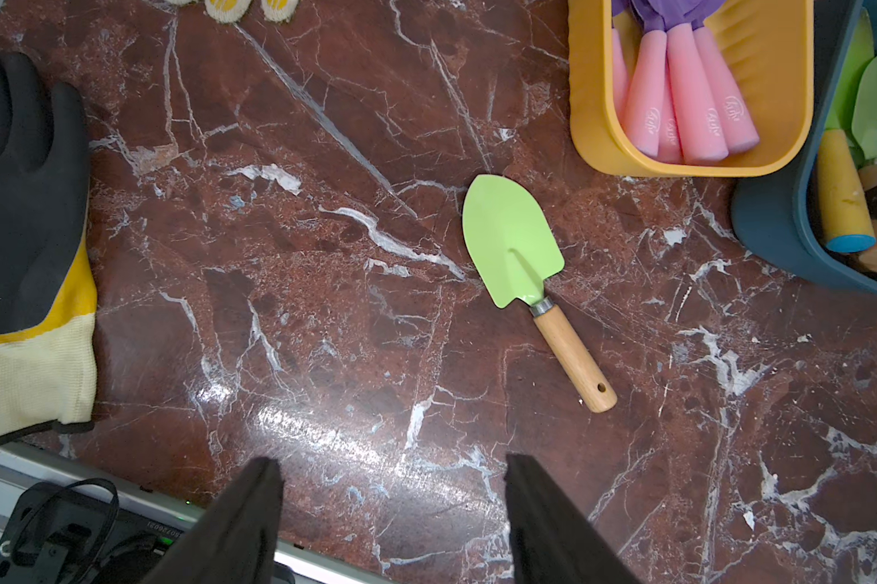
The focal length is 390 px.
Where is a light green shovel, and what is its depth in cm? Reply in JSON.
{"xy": [509, 237], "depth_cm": 31.4}
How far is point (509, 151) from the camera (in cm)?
31.8
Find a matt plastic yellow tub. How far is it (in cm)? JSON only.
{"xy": [761, 25], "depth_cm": 30.8}
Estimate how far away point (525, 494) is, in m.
0.080
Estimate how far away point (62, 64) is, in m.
0.276
